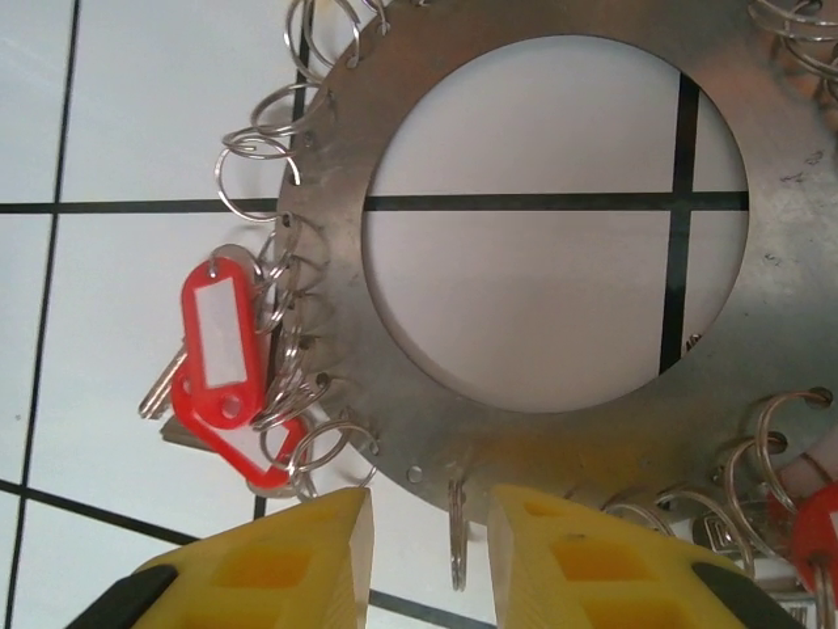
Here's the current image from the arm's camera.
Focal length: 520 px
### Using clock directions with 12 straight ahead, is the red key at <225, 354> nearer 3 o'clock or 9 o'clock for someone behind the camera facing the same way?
9 o'clock

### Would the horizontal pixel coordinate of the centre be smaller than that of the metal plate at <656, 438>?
yes

